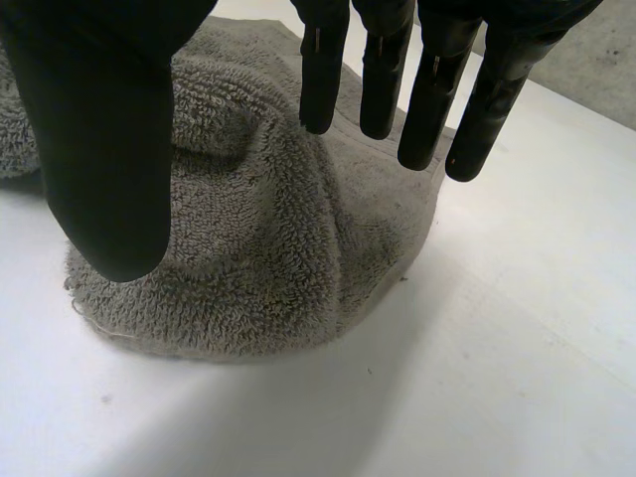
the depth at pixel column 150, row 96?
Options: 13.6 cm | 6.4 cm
6.4 cm

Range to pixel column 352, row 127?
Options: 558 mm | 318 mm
318 mm

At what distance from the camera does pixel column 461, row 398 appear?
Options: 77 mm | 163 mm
163 mm

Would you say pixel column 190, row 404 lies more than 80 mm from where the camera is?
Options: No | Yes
Yes

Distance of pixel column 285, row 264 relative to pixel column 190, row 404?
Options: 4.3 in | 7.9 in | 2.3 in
2.3 in

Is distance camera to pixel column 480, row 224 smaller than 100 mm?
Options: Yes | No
No

